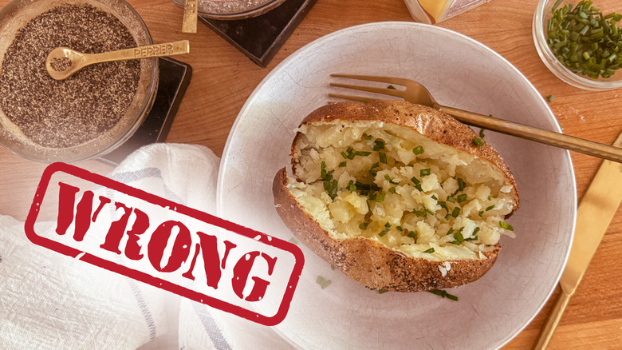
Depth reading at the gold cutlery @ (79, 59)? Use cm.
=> 36.0 cm
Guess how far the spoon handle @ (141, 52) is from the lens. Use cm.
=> 35.2 cm
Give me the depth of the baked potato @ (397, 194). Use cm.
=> 33.7 cm
